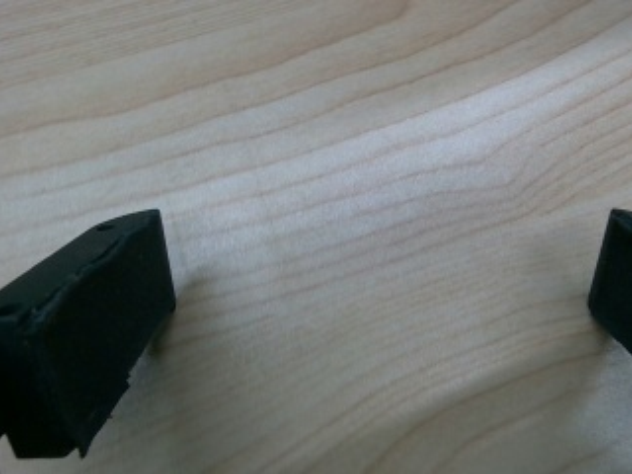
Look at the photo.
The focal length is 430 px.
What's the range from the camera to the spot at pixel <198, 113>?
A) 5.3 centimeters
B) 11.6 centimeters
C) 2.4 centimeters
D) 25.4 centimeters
B) 11.6 centimeters
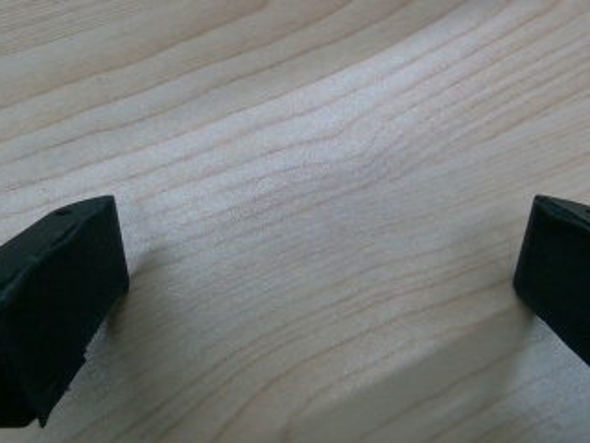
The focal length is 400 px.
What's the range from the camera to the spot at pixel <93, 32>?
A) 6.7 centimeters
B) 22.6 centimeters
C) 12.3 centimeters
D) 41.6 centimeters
C) 12.3 centimeters
